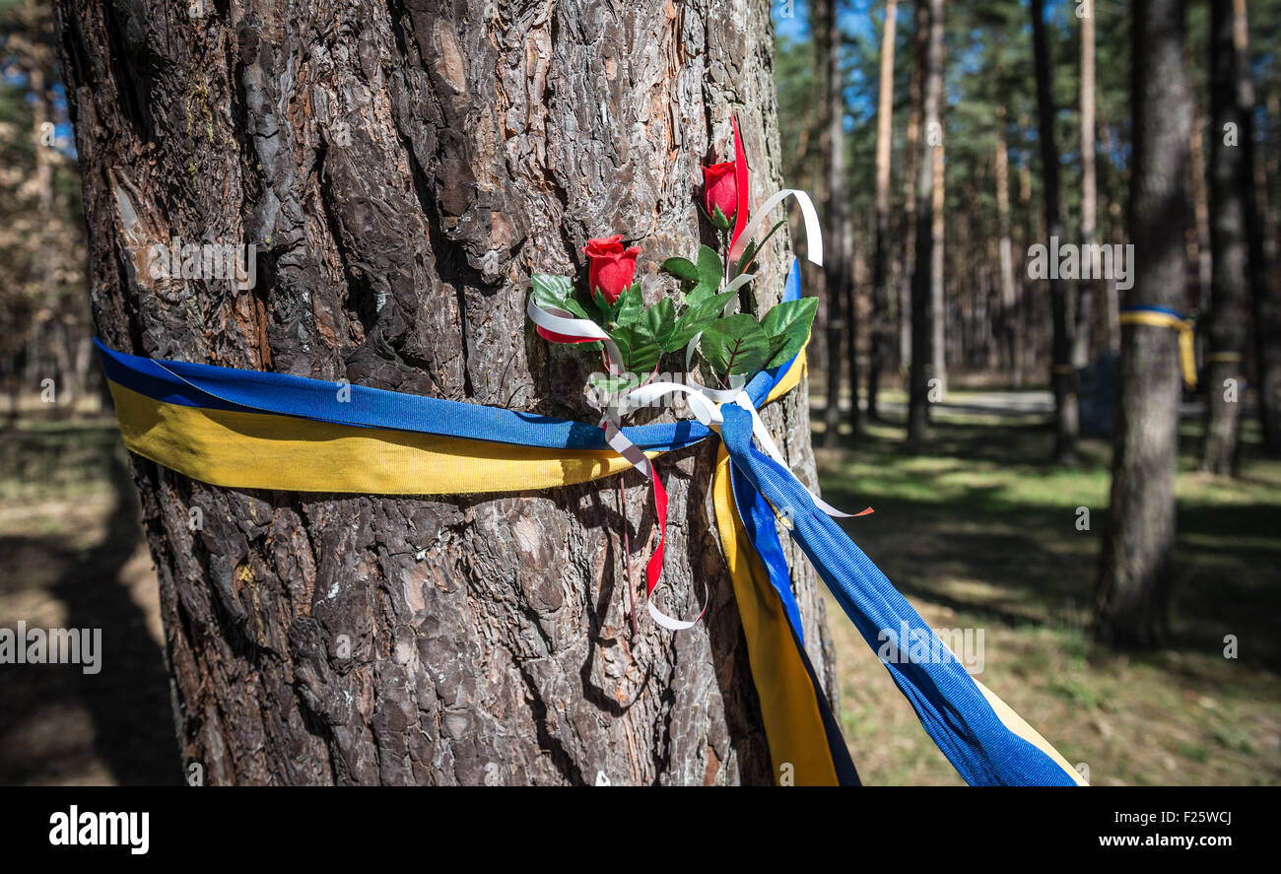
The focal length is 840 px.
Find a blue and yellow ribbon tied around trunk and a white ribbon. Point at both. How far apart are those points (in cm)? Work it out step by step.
Blue and yellow ribbon tied around trunk: pixel (556, 456), depth ≈ 39.3 cm
White ribbon: pixel (691, 392), depth ≈ 39.5 cm
Offset across the image ≈ 7.0 cm
Depth offset = 39.5 - 39.3 = 0.2 cm
Distance = √(offset across the image² + depth offset²) = √(7.0² + 0.2²) = 7.0 cm
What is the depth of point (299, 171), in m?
0.378
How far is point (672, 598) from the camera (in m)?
0.421
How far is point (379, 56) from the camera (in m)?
0.372
